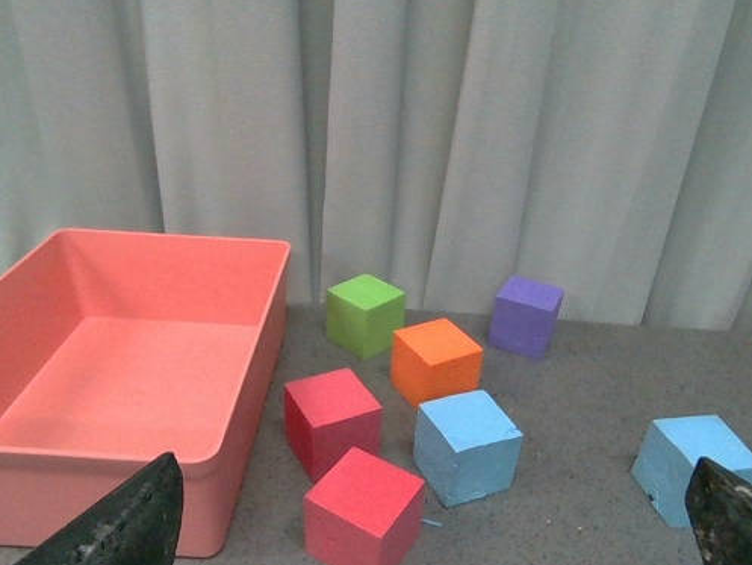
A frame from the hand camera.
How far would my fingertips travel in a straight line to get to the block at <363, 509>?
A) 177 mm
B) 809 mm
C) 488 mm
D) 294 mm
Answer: D
